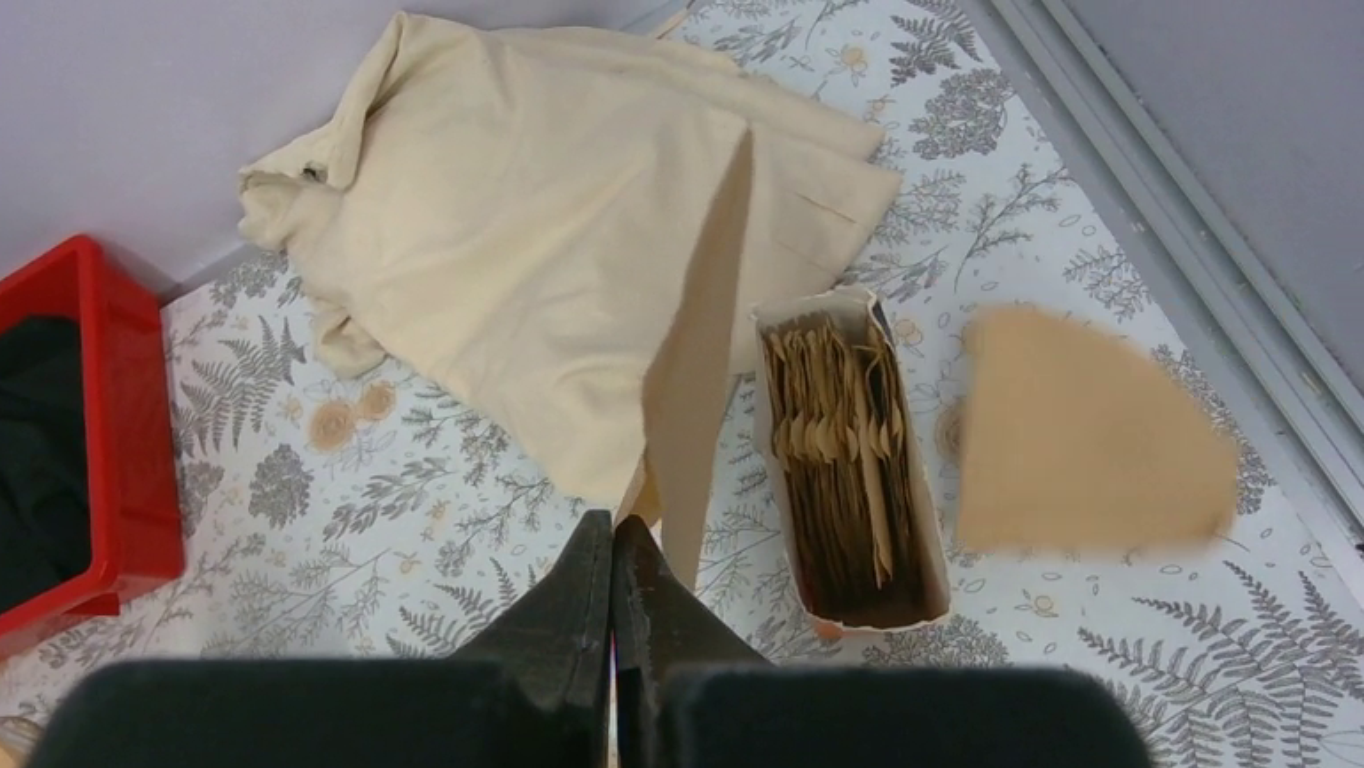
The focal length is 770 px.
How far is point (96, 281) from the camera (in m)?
0.582
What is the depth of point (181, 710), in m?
0.032
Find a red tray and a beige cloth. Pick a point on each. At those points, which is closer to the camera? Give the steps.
Red tray: pixel (71, 284), depth ≈ 61.8 cm
Beige cloth: pixel (1100, 465), depth ≈ 37.9 cm
Depths: 37.9 < 61.8
Closer to the camera: beige cloth
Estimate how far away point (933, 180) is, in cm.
45.4
